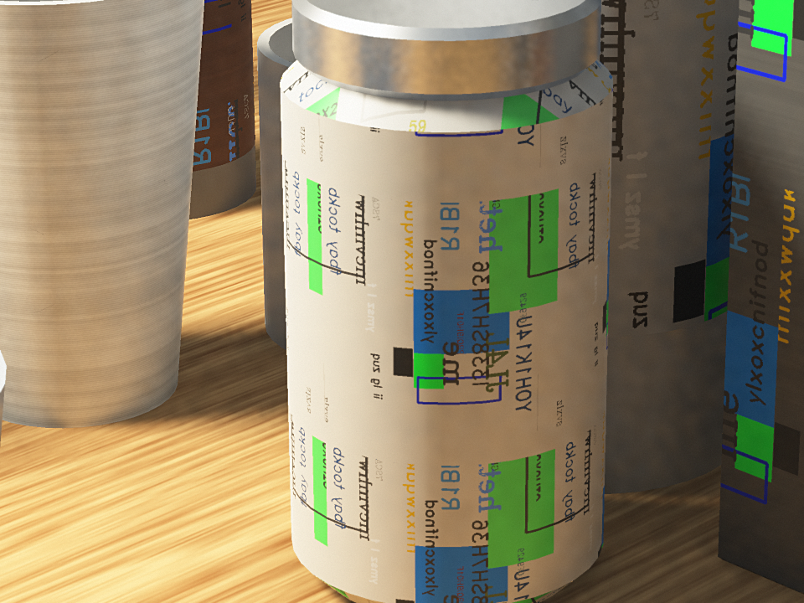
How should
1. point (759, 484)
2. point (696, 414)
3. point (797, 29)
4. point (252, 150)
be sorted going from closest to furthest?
point (797, 29), point (759, 484), point (696, 414), point (252, 150)

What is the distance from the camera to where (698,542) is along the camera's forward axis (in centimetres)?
63.5

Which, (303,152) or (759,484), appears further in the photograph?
(759,484)

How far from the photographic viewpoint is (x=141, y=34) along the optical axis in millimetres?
657

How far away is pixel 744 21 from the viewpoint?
57.9 centimetres

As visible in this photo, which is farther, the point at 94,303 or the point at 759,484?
the point at 94,303

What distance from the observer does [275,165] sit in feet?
2.377

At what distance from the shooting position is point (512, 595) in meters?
0.595

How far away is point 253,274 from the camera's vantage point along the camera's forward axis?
2.602 feet

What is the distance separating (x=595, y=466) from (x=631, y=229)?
0.200ft

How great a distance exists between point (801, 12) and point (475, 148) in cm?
7.3

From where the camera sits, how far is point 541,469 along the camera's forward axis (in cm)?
58.8

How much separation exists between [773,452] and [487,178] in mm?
98

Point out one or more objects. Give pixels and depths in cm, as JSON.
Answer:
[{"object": "jar", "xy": [446, 295], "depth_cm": 56.7}]

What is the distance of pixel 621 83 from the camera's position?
62.1 cm

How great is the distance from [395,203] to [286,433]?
0.471ft

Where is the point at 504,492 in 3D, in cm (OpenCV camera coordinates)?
(2.1, 4.0, 58.5)

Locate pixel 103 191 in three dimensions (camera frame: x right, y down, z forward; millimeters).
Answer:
(-71, -26, 669)
